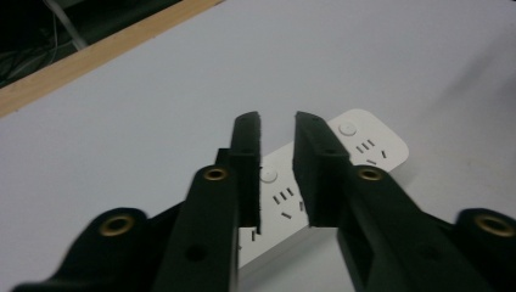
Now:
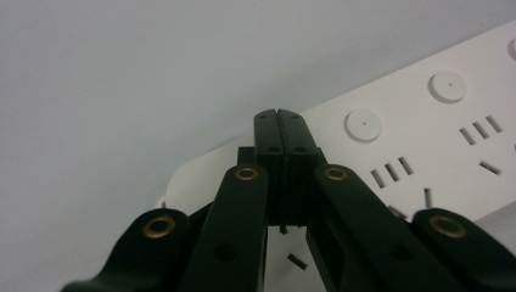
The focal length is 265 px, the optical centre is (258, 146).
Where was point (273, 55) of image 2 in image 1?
[227, 143]
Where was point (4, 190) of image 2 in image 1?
[64, 242]
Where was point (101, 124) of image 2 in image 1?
[125, 195]
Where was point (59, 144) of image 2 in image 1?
[98, 210]
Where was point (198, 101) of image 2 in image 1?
[184, 174]
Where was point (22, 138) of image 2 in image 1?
[74, 209]
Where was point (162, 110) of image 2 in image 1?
[162, 182]
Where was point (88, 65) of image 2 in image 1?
[115, 160]
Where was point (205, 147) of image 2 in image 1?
hidden
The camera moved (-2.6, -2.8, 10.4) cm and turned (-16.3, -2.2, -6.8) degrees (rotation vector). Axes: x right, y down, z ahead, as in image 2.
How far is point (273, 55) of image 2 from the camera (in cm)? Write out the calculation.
In image 1: (227, 143)
Lens distortion: small
With the camera's turn undone = (227, 143) rotated by (16.3, 2.2, 6.8) degrees = (241, 62)
Shift in x = 241 − 273 = -32 px
Pixels from centre = 241 − 258 = -17 px
Depth = (focal length × move right − pixels from centre × move ahead) / shift = (265 × (-2.6) − (-17) × 10.4) / (-32) = (-689 − (-176.8)) / (-32) = -512.2 / (-32) = 16.0 cm
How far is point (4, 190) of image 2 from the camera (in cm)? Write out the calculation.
In image 1: (64, 242)
Lens distortion: small
With the camera's turn undone = (64, 242) rotated by (16.3, 2.2, 6.8) degrees = (83, 141)
Shift in x = 83 − 4 = 79 px
Pixels from centre = 83 − 258 = -175 px
Depth = (focal length × move right − pixels from centre × move ahead) / shift = (265 × (-2.6) − (-175) × 10.4) / 79 = (-689 − (-1820)) / 79 = 1131 / 79 = 14.3 cm
